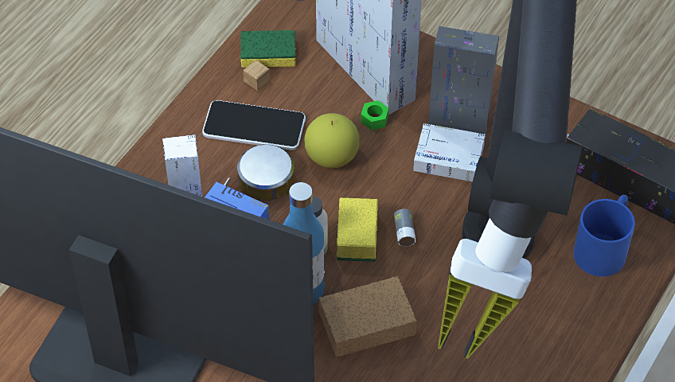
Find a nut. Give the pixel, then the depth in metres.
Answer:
(374, 110), 2.484 metres

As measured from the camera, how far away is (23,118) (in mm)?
3357

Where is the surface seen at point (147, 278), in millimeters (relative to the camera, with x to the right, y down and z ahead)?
(-239, 110, 2020)

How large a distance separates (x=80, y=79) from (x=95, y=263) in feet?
4.893

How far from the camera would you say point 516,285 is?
6.086ft

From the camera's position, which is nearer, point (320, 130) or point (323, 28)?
point (320, 130)

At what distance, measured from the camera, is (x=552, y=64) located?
1808mm

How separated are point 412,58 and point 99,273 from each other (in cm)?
65.8

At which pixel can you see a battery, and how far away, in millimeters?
[404,228], 2326 millimeters

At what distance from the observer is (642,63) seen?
345.6 cm

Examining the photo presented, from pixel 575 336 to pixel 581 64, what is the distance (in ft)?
4.302

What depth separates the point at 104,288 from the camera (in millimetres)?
2029

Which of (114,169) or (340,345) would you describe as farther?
(340,345)

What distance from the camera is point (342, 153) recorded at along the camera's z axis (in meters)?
2.376

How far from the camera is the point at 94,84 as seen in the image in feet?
11.200

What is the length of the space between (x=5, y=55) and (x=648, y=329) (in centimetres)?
148.1

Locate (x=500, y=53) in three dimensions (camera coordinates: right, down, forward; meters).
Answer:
(0.352, -0.297, 3.471)

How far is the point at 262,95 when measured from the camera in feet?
8.243

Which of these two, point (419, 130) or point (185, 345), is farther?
point (419, 130)
